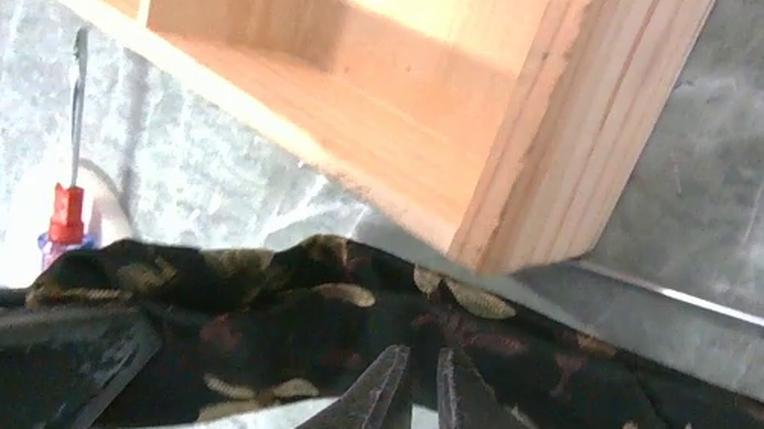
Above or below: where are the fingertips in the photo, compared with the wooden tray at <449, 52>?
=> Below
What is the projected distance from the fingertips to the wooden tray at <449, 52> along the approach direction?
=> 6.6 centimeters
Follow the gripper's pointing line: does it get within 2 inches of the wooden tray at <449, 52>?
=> Yes
